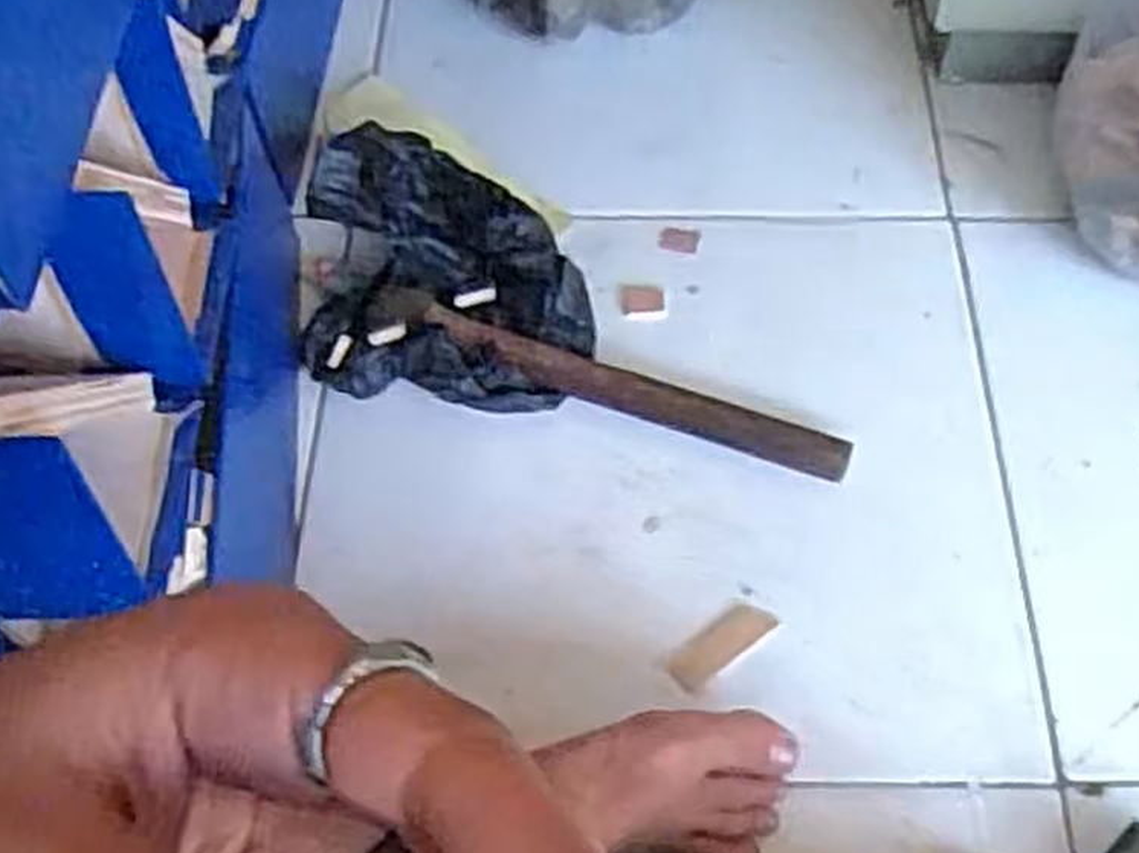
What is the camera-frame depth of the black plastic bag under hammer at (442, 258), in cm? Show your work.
Edges: (301, 332), (596, 332)
Physical size parallel to the image plane ≈ 17.5 cm
Apparent size = 596 - 301 = 295 px
Focal length ≈ 1220 px
Distance from the camera = focal length × physical size / apparent size = 1220 × 17.5 / 295 = 72.4 cm
